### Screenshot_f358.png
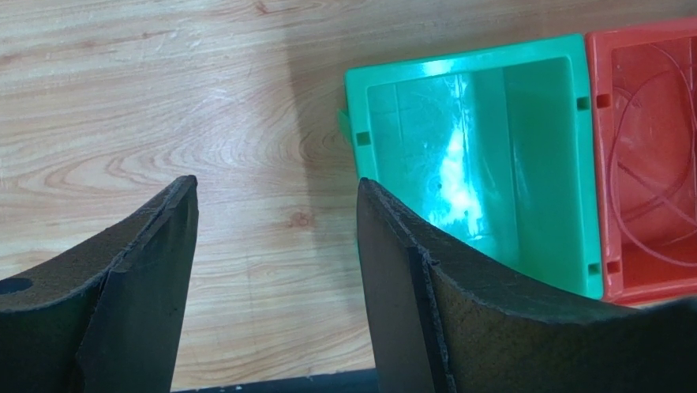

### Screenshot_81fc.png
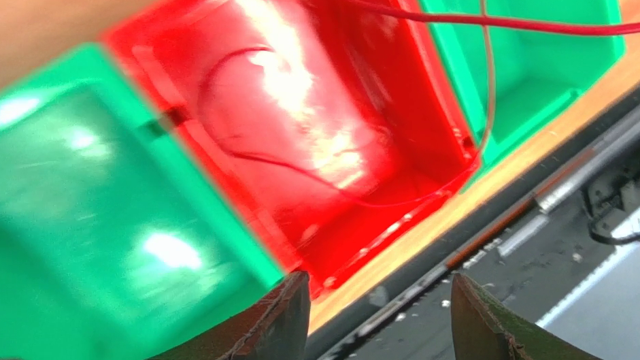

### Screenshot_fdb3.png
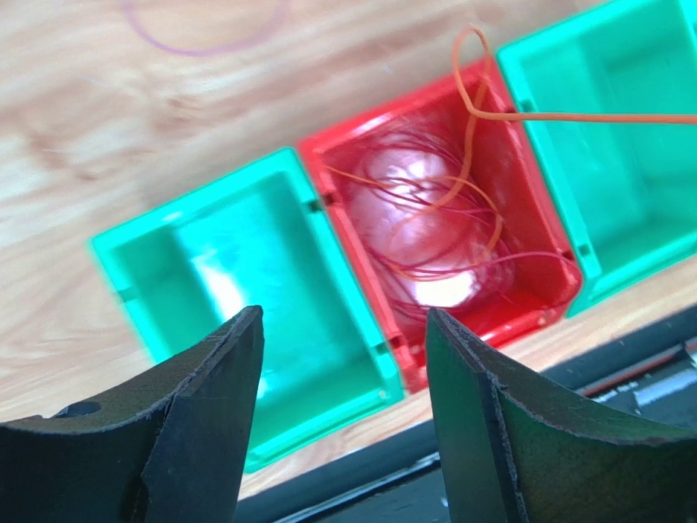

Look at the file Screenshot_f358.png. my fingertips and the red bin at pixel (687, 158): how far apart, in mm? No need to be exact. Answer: Around 330 millimetres, I'd say.
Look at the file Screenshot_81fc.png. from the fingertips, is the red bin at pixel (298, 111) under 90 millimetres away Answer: no
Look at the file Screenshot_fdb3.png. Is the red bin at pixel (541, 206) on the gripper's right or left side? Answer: The answer is right.
